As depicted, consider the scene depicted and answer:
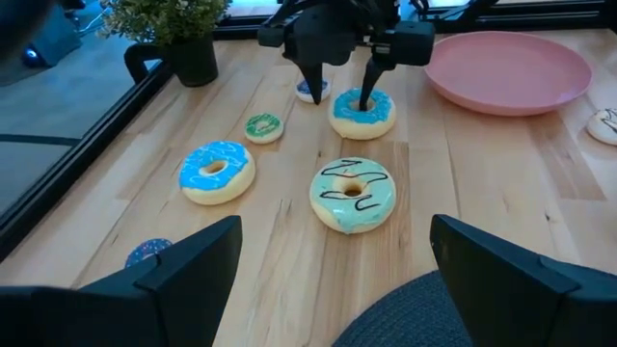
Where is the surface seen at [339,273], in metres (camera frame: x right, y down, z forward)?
(0.026, 0.086, 0.277)

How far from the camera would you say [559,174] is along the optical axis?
0.323 metres

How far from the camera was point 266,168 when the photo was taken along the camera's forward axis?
14.90 inches

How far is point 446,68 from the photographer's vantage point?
0.467 m

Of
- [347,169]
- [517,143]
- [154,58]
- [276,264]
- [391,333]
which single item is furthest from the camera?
[154,58]

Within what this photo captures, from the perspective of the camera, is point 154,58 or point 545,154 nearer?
point 545,154

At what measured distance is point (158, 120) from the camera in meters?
0.476

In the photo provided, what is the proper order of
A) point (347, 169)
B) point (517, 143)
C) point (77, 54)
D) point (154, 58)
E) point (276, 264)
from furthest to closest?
point (77, 54)
point (154, 58)
point (517, 143)
point (347, 169)
point (276, 264)

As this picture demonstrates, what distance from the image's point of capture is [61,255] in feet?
1.053

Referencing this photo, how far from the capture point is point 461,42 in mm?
489

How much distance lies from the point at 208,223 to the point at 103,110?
2.460 metres

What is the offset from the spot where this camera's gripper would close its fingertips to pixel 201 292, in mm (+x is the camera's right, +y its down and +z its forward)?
(-37, 9, -33)

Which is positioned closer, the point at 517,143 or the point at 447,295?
the point at 447,295

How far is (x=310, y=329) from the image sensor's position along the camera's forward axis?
9.74 inches

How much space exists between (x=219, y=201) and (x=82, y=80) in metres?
3.100

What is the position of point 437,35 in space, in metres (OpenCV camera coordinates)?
(0.232, -0.259, 0.568)

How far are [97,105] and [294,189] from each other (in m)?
2.605

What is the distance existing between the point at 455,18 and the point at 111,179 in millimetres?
606

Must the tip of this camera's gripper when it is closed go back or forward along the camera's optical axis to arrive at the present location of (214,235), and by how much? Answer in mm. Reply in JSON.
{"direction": "back", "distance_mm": 22}

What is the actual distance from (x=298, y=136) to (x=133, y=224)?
0.719ft

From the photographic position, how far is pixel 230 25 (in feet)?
2.202

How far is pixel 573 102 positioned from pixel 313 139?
1.112ft

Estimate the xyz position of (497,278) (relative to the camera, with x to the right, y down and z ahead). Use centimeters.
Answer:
(4.5, 2.4, 7.4)

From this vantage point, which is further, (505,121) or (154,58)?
(154,58)

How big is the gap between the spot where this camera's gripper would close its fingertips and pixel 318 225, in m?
0.206

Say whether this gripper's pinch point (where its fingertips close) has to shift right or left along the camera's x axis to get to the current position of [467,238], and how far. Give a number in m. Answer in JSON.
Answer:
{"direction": "right", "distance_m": 0.033}

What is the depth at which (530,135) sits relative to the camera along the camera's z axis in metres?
0.368
